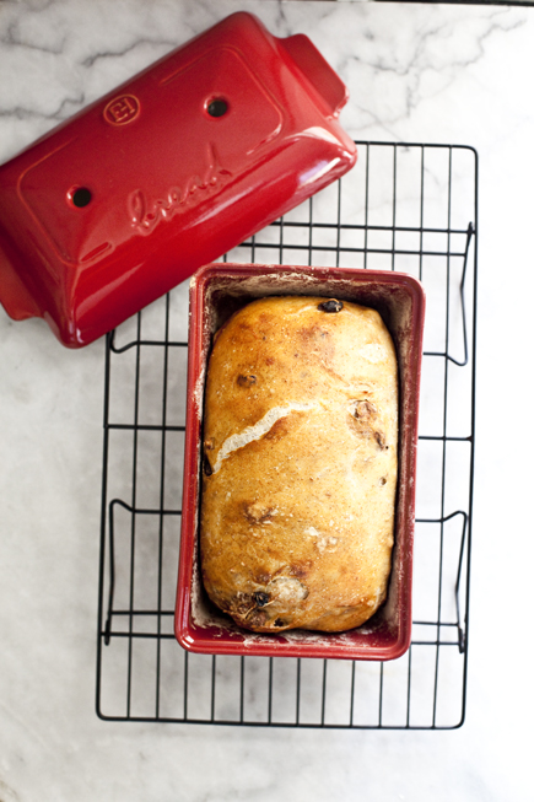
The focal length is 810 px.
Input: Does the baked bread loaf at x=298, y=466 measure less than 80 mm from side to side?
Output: no
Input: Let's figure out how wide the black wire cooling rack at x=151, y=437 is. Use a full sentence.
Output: The black wire cooling rack at x=151, y=437 has a width of 295 mm.
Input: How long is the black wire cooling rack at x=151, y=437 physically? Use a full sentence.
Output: At its longest, the black wire cooling rack at x=151, y=437 measures roughly 468 mm.
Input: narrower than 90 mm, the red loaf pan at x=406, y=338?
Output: no
